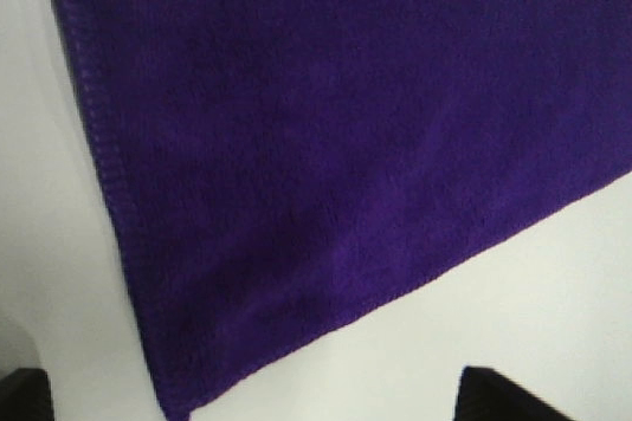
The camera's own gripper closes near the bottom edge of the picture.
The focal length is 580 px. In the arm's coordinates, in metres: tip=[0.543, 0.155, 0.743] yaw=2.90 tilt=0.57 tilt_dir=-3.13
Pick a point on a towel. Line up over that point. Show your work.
Towel: at (348, 177)
Going straight down, the gripper lands at: (195, 368)
Gap right in the picture ≈ 0.049 m
Gap up in the picture ≈ 0.044 m
Picture right, in the arm's axes = (cos(yaw), sin(yaw)) = (cos(2.90), sin(2.90)) = (-0.971, 0.239)
Picture up, in the arm's axes = (-sin(yaw), cos(yaw)) = (-0.239, -0.971)
Move = gap right × picture right + gap up × picture up = 0.049 × (-0.971, 0.239) + 0.044 × (-0.239, -0.971) = (-0.058, -0.031) m
New position = tip + move = (0.543, 0.155) + (-0.058, -0.031) = (0.485, 0.124) m
Length of the move = √((-0.058)² + (-0.031)²) = 0.066 m
Lined up before moving (within 0.02 m)? 0.066 ≥ 0.02, so no
